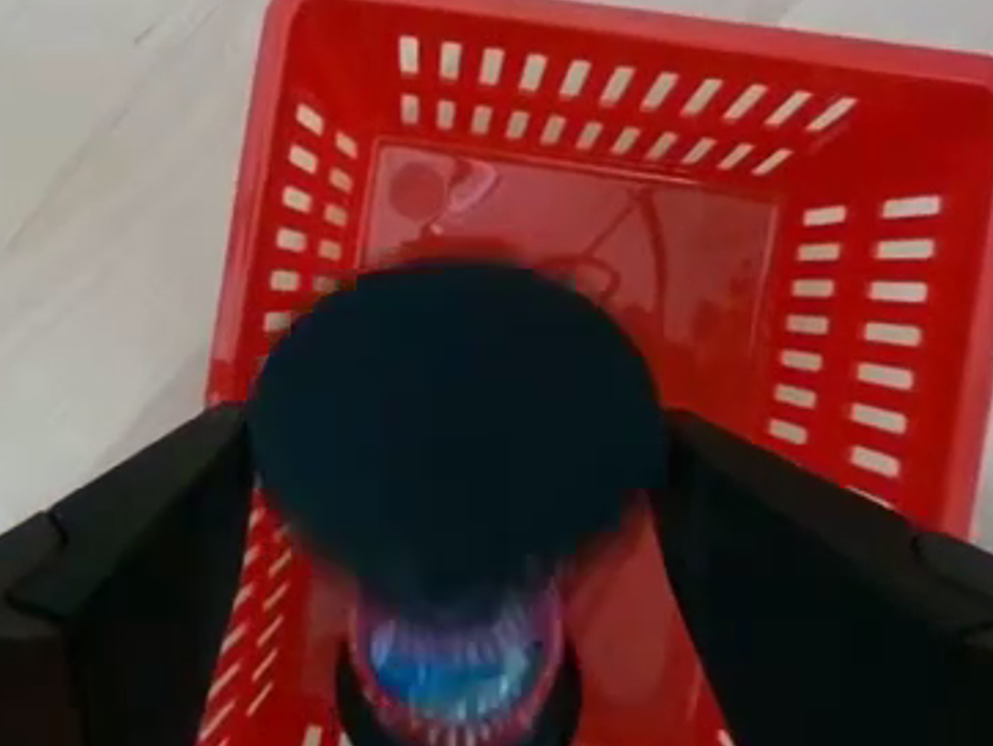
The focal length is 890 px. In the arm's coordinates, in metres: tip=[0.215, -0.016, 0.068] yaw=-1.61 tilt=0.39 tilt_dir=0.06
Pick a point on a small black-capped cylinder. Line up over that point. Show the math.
Small black-capped cylinder: at (451, 445)
Where the gripper would land: (446, 443)
Gap right in the picture ≈ 0.000 m
Gap up in the picture ≈ 0.002 m
Picture right, in the arm's axes = (cos(yaw), sin(yaw)) = (cos(-1.61), sin(-1.61)) = (-0.039, -0.999)
Picture up, in the arm's axes = (-sin(yaw), cos(yaw)) = (0.999, -0.039)
Move = gap right · picture right + gap up · picture up = 0.000 · (-0.039, -0.999) + 0.002 · (0.999, -0.039) = (0.002, 0.000) m
New position = tip + move = (0.215, -0.016) + (0.002, 0.000) = (0.217, -0.016) m
Length of the move = √(0.002² + 0.000²) = 0.002 m
Lined up before the move (within 0.02 m)? 0.002 < 0.02, so yes
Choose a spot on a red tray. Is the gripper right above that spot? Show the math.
Red tray: at (906, 143)
Where the gripper would land: (446, 443)
Gap right in the picture ≈ 0.076 m
Gap up in the picture ≈ 0.044 m
Picture right, in the arm's axes = (cos(yaw), sin(yaw)) = (cos(-1.61), sin(-1.61)) = (-0.039, -0.999)
Picture up, in the arm's axes = (-sin(yaw), cos(yaw)) = (0.999, -0.039)
Move = gap right · picture right + gap up · picture up = 0.076 · (-0.039, -0.999) + 0.044 · (0.999, -0.039) = (0.041, -0.078) m
New position = tip + move = (0.215, -0.016) + (0.041, -0.078) = (0.256, -0.094) m
Length of the move = √(0.041² + (-0.078)²) = 0.088 m
Lined up (within 0.02 m)? 0.088 ≥ 0.02, so no
